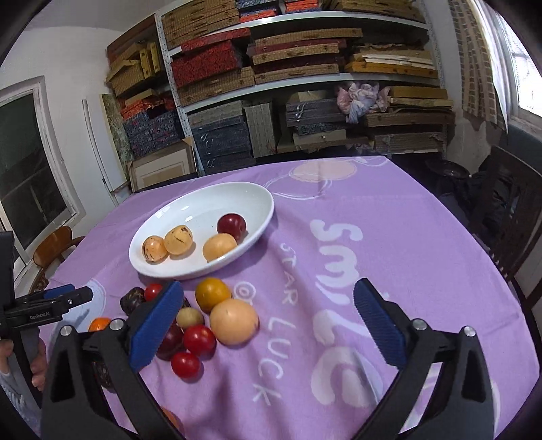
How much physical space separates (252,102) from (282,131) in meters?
0.31

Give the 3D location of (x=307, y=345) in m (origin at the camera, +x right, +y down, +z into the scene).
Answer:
(0.035, 0.108, 0.159)

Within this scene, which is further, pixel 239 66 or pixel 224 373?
pixel 239 66

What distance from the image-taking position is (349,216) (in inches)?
12.05

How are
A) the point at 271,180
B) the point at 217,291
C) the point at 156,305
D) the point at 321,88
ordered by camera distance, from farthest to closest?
1. the point at 321,88
2. the point at 271,180
3. the point at 217,291
4. the point at 156,305

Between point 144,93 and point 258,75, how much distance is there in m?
1.01

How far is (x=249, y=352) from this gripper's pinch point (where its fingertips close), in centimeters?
9.2

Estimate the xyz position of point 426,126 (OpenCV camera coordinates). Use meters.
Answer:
(1.098, -0.666, 1.003)

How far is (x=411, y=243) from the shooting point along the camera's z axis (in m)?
0.23

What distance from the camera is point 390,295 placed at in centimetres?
17.8

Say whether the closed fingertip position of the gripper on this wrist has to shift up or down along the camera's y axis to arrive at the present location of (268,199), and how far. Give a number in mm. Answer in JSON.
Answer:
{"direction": "up", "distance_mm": 75}

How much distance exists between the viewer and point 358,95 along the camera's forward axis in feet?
3.31

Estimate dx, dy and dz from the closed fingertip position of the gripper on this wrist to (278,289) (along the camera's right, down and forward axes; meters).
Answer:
(0.010, 0.037, 0.093)

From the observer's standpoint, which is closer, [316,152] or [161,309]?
[161,309]

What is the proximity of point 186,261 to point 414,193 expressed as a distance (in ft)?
1.36

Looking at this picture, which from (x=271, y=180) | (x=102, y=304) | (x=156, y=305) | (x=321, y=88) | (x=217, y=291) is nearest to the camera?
(x=156, y=305)

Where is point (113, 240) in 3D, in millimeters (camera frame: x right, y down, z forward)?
(-386, 42, 417)

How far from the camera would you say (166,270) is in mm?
274

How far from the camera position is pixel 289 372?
14.2 centimetres

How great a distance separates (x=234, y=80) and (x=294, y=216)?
1201 mm

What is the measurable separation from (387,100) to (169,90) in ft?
6.26

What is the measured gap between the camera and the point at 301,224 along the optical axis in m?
0.30

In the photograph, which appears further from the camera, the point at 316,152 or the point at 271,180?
the point at 316,152

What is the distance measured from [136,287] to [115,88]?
187.9 cm

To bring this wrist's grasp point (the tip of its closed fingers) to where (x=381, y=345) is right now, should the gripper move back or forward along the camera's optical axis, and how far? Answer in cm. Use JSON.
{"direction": "back", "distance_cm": 6.0}

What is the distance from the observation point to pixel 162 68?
1094mm

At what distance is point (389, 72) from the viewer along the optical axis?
2.855ft
